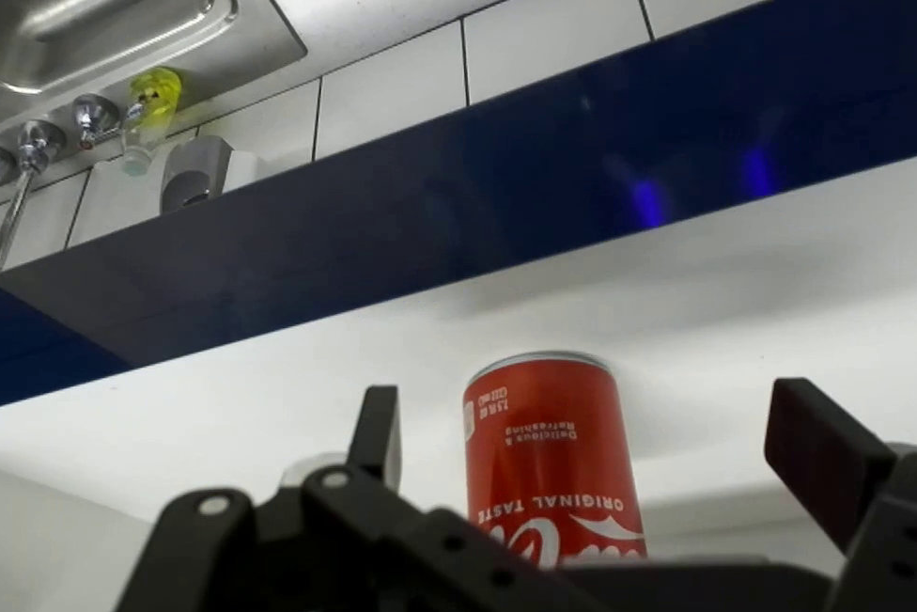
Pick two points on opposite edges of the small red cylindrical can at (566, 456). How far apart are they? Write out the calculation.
Real size ≈ 5.5 cm
Endpoints: (466, 469), (628, 449)
Apparent size = sqrt((628 - 466)^2 + (469 - 449)^2) = 163 px
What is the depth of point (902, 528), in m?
0.093
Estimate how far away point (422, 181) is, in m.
0.222
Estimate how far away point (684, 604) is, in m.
0.089
